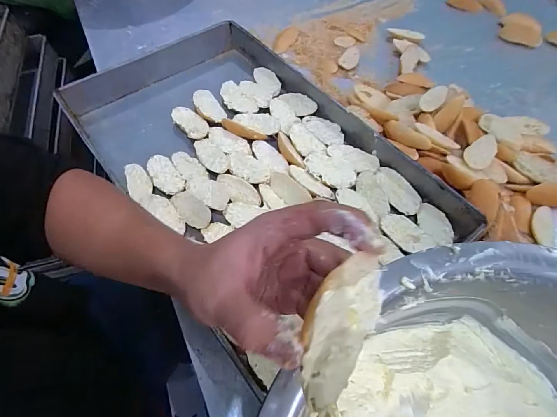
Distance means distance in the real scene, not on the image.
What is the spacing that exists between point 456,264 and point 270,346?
0.23 m

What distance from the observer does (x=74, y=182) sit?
294 mm

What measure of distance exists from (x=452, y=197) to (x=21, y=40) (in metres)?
0.89

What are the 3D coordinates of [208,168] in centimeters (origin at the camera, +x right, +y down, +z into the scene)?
(-11.3, -6.4, 52.7)

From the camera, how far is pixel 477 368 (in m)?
0.36

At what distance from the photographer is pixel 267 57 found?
62.9cm

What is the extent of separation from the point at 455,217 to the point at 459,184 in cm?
5.8

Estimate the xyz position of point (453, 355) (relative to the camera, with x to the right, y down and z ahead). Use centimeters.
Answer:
(19.1, 16.1, 35.8)

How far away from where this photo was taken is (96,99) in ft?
1.94

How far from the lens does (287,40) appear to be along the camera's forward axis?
71.7cm

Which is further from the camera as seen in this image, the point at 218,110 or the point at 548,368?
the point at 218,110

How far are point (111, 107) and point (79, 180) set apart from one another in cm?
37.2

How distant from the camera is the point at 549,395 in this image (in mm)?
373

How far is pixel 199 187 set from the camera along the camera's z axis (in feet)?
1.68

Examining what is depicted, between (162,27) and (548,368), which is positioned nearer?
(548,368)

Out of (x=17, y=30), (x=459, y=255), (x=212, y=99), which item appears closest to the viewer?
(x=459, y=255)

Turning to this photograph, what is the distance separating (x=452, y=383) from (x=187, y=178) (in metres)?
0.44

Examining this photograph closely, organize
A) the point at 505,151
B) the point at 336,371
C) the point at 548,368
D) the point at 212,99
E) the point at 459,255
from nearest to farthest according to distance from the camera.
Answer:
the point at 336,371 < the point at 459,255 < the point at 548,368 < the point at 505,151 < the point at 212,99

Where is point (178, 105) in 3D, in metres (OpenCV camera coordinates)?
(-0.186, -0.192, 0.608)

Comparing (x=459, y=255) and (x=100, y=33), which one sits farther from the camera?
(x=100, y=33)

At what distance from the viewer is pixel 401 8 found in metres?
0.78

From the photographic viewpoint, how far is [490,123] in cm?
56.1

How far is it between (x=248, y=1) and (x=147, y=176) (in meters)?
0.56
